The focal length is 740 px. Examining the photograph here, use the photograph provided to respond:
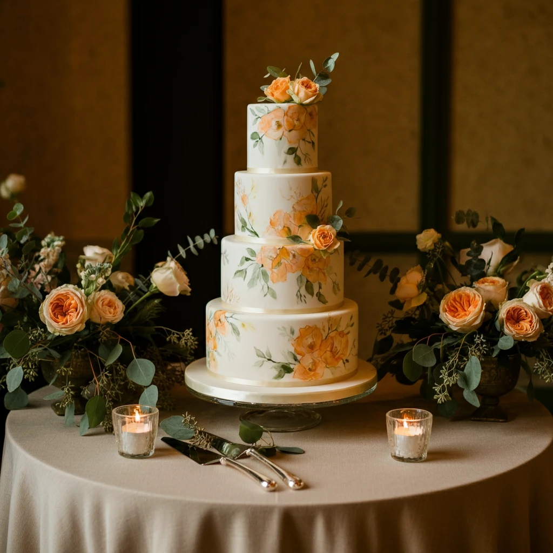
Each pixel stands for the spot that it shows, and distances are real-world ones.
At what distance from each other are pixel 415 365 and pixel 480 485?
36 cm

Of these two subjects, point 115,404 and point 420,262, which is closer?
point 115,404

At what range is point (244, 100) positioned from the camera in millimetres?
3525

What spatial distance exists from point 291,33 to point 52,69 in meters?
1.11

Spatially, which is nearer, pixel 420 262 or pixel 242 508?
pixel 242 508

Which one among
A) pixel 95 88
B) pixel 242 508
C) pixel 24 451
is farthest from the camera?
pixel 95 88

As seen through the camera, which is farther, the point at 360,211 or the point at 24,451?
the point at 360,211

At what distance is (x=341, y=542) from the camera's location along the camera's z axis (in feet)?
3.95

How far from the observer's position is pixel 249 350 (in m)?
1.55

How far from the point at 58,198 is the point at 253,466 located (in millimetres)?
2375

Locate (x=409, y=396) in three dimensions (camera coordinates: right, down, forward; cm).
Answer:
(34, 30, 187)

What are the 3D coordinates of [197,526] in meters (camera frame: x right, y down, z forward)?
(-0.13, 0.41, 1.21)

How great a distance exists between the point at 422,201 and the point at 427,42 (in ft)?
2.45

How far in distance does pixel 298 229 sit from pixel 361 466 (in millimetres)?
509

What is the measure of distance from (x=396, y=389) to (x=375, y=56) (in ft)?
6.82

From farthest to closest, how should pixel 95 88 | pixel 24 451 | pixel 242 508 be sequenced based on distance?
pixel 95 88 → pixel 24 451 → pixel 242 508

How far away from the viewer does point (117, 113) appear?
3379mm

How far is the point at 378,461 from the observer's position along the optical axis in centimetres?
141

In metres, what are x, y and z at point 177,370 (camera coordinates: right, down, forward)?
(-0.24, 0.23, 1.84)

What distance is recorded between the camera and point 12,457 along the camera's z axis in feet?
4.99

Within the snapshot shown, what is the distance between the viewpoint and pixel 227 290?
1631mm

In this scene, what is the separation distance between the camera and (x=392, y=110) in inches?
140

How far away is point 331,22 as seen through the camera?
348cm
